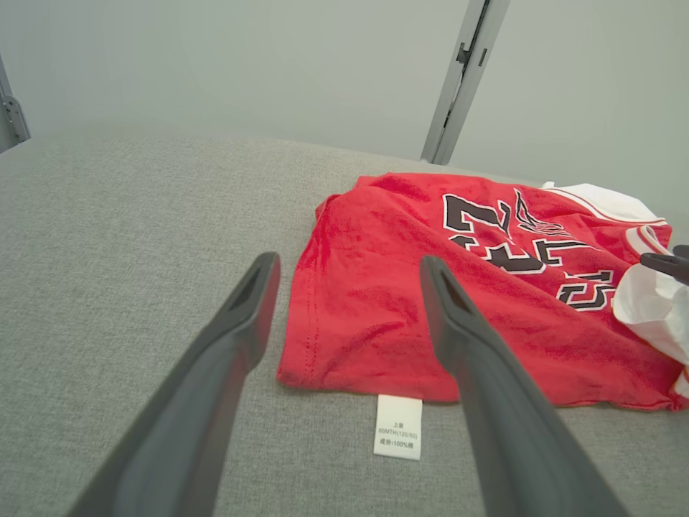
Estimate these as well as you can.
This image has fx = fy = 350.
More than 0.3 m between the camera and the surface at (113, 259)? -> no
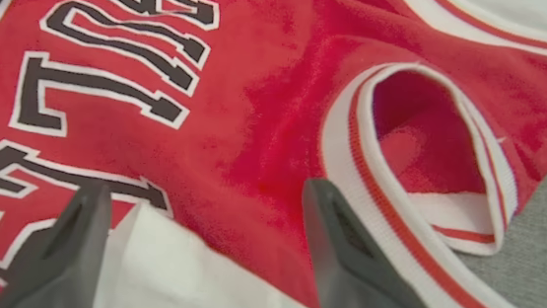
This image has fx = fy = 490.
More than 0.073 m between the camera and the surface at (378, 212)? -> yes
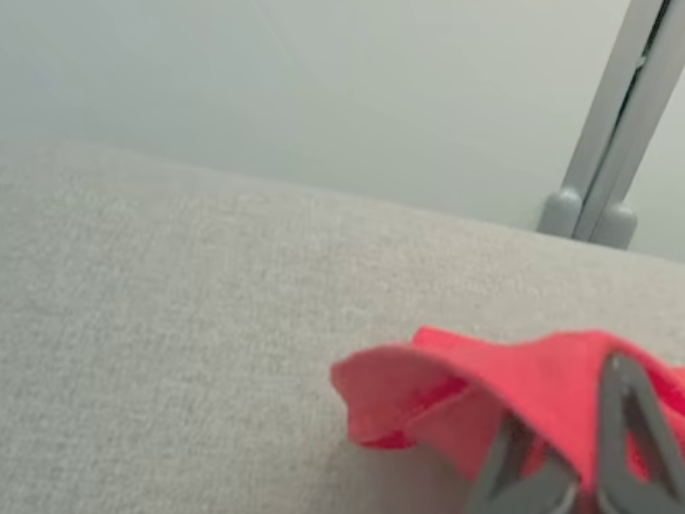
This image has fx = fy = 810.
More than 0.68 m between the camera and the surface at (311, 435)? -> no
